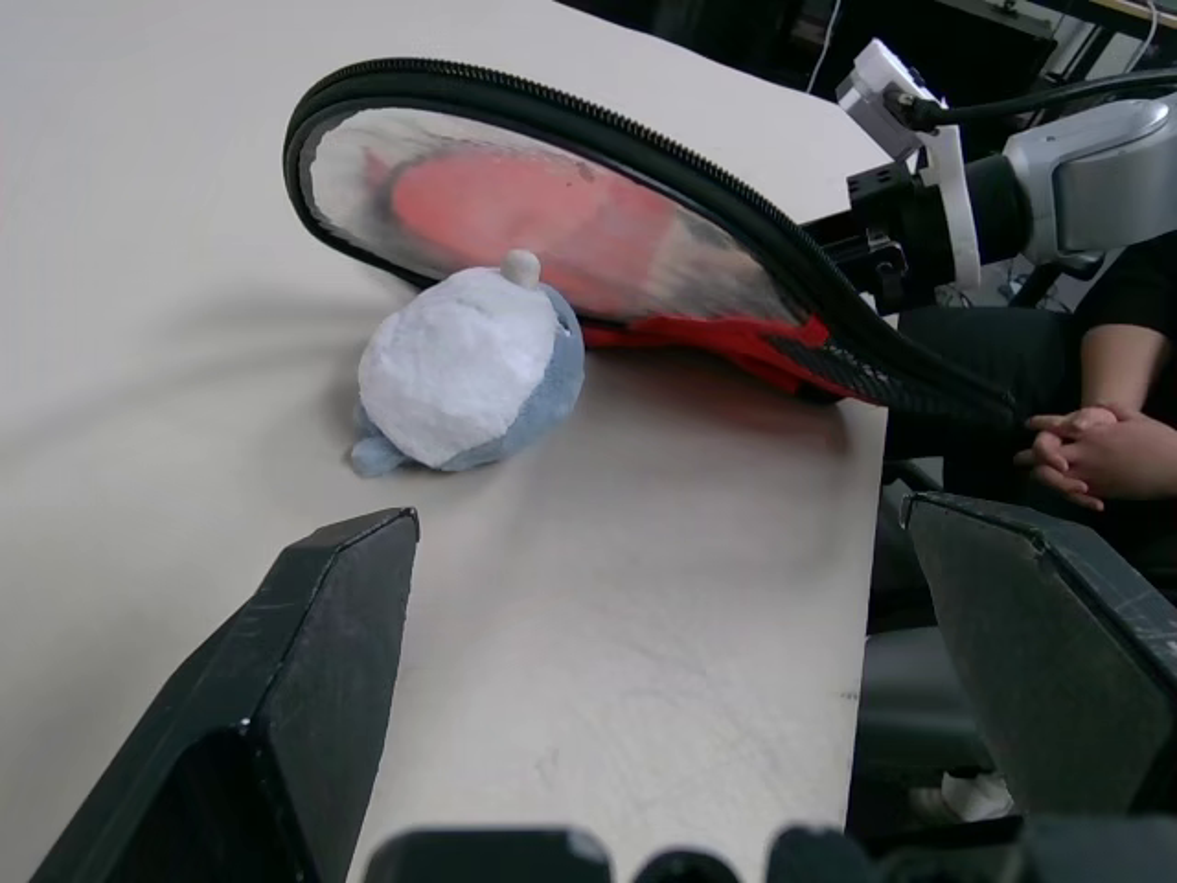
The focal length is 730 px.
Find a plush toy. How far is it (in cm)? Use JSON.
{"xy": [471, 372], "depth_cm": 21.4}
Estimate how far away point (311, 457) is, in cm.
24.3
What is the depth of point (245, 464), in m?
0.236
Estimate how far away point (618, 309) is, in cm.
26.0
